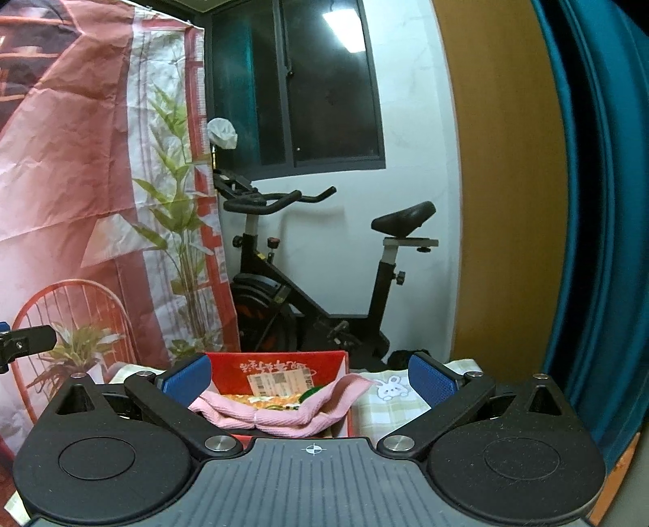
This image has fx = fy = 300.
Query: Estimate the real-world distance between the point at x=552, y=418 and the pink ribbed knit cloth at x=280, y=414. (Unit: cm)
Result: 42.9 centimetres
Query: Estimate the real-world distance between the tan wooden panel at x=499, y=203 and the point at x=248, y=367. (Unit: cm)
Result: 67.9 centimetres
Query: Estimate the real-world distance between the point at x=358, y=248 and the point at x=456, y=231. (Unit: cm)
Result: 48.8 centimetres
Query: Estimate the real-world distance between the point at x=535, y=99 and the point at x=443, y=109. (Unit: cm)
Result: 55.8 centimetres
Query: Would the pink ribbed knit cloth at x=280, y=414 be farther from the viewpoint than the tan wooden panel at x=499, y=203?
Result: No
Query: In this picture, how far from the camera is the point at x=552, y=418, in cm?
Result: 5.2 centimetres
